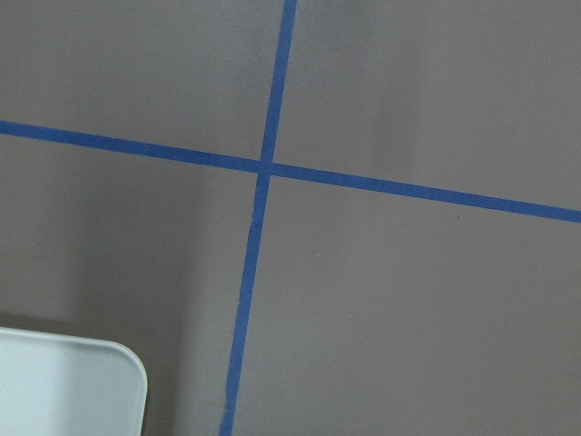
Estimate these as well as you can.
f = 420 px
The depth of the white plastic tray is 12.7 inches.
